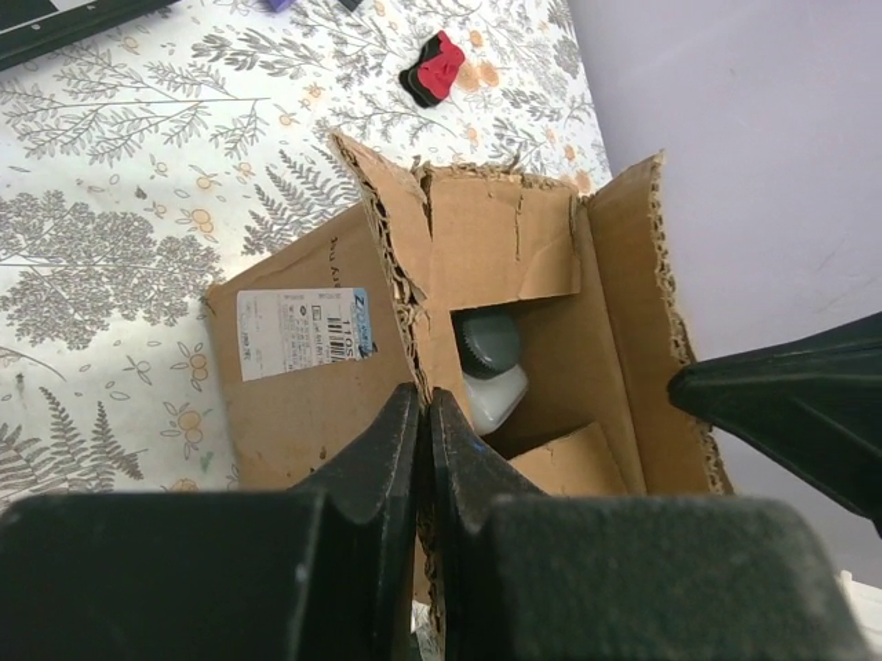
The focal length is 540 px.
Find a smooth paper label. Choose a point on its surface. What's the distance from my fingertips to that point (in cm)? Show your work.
Where the fingertips would meet: pixel (425, 400), depth: about 14.9 cm
Smooth paper label: pixel (296, 333), depth: about 22.7 cm
Ahead = object depth - fingertip depth = 22.7 - 14.9 = 7.8 cm
Right of the fingertips: about -5.5 cm
Down from the fingertips: about -1.9 cm
Distance = sqrt(ahead^2 + right^2 + down^2) = sqrt(7.8^2 + (-5.5)^2 + (-1.9)^2) = 9.7 cm
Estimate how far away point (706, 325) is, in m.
0.70
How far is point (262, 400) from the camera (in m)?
0.27
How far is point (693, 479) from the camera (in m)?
0.22
